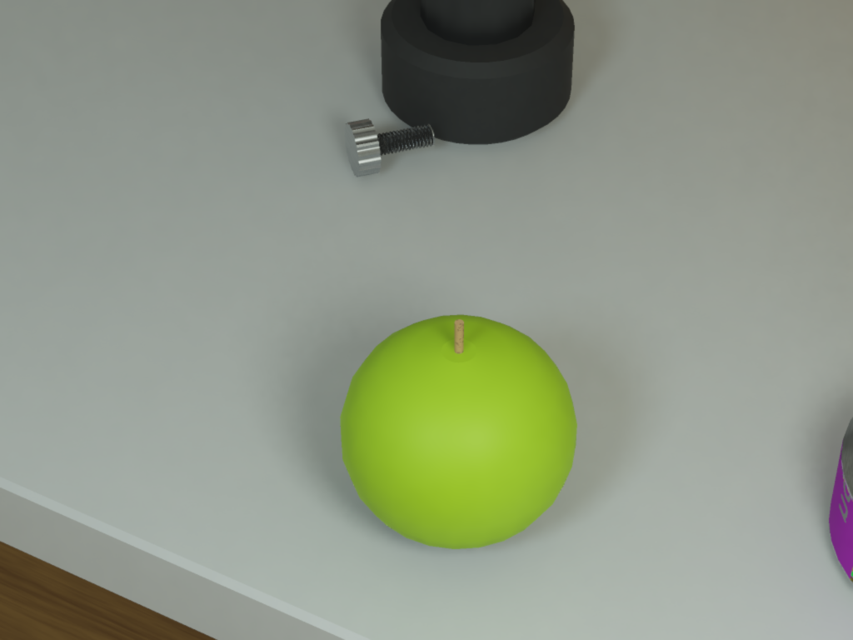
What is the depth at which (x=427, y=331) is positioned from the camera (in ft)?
1.764

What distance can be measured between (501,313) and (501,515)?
0.388 feet

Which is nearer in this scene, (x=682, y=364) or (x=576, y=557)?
(x=576, y=557)

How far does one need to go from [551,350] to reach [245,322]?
9.8 centimetres

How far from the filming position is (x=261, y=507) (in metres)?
0.570

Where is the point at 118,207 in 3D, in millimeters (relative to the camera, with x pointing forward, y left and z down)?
(675, 105, -39)

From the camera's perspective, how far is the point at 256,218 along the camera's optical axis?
0.669 meters

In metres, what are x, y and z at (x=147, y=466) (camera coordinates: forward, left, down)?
(0.582, 0.083, 0.043)

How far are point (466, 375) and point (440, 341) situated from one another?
0.015m

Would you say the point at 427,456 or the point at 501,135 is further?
the point at 501,135

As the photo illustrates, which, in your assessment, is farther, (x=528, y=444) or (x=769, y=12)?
(x=769, y=12)

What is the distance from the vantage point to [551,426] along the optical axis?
0.528 m

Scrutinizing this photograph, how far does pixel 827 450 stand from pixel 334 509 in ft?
0.485

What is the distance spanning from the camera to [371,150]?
67.5cm

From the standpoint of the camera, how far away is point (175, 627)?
53.34 inches

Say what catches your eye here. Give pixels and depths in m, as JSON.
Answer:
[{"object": "bolt", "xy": [376, 145], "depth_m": 0.675}]

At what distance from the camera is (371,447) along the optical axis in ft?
1.727

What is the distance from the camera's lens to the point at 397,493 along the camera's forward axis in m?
0.525
